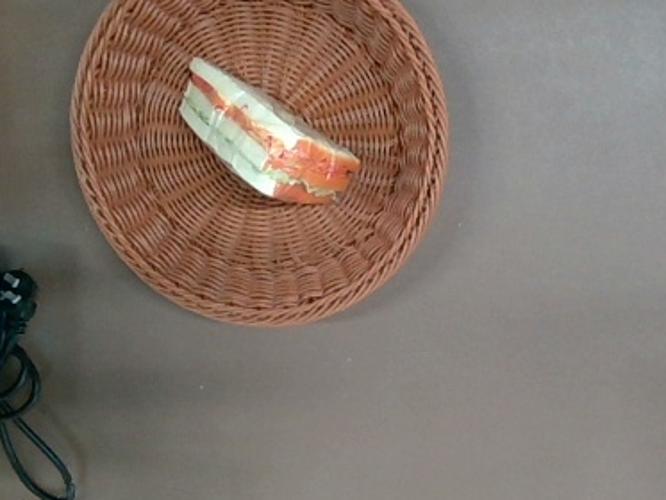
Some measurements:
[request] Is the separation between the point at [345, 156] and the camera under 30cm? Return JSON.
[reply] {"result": false}
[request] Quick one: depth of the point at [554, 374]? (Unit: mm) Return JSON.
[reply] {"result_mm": 618}
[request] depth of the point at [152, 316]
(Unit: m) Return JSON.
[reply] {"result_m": 0.636}
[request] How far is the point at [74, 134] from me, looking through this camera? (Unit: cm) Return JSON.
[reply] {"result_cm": 56.0}
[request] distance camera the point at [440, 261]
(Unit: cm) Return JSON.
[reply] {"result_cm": 61.0}
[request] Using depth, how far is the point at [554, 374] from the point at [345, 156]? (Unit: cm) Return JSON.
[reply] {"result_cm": 27.6}
